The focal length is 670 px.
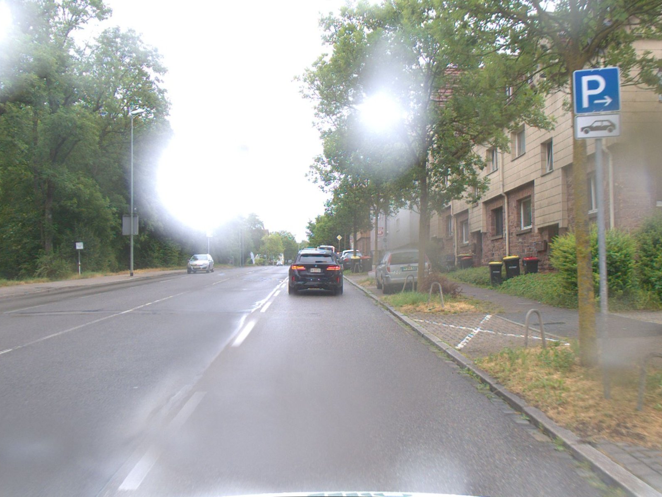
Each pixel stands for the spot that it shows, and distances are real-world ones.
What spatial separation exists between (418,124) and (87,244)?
32325mm

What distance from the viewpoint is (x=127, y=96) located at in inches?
1959

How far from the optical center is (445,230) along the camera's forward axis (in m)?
40.5

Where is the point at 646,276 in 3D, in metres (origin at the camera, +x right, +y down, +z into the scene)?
(7.55, 0.64, 16.03)

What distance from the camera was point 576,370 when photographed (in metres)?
7.36

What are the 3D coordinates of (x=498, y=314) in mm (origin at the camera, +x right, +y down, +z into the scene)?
(3686, 1375, 14730)

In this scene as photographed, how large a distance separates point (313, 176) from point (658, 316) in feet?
119

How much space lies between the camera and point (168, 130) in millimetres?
50898

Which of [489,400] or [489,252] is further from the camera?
[489,252]

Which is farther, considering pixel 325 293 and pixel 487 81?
pixel 325 293

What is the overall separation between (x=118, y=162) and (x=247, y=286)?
28888 millimetres

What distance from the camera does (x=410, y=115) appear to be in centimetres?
1785

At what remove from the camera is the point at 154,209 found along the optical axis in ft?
175

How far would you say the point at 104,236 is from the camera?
155ft

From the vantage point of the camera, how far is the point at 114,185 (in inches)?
2214

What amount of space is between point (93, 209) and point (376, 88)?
33443 mm

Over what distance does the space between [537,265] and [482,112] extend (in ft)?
25.8

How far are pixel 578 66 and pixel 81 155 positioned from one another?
4874 centimetres

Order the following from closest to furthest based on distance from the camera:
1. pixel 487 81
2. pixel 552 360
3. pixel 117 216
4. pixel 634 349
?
pixel 552 360, pixel 487 81, pixel 634 349, pixel 117 216

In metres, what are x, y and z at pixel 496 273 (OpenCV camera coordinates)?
(5.88, 0.86, 23.80)

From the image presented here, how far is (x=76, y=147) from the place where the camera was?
44869mm

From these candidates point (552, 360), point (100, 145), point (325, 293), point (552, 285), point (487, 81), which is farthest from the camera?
point (100, 145)

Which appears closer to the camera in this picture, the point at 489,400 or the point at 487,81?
the point at 489,400
